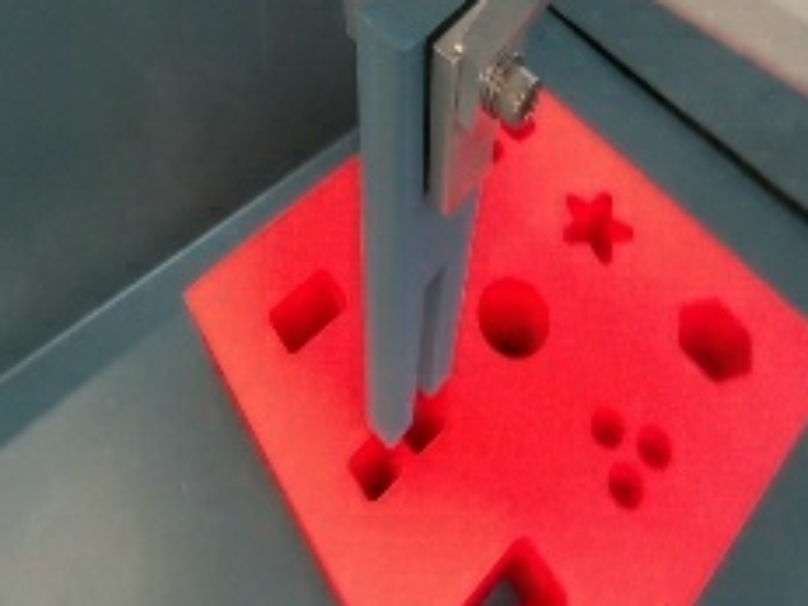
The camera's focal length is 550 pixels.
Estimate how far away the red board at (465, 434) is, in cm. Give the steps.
True size ≈ 22.8 cm
Edge pixels: (334, 585), (670, 200)
Apparent size = √((670 - 334)² + (585 - 200)²) = 511 px
Depth = focal length × true size / apparent size = 550 × 22.8 / 511 = 24.5 cm
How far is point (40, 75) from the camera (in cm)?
27.2
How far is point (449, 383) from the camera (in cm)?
25.2
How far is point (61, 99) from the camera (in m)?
0.282
